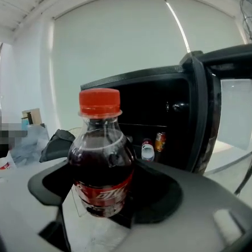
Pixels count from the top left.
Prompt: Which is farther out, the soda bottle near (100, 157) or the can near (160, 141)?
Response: can

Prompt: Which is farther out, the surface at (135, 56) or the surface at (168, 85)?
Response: surface at (135, 56)

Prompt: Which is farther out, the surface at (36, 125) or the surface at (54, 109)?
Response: surface at (54, 109)

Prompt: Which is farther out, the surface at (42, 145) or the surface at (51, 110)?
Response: surface at (51, 110)

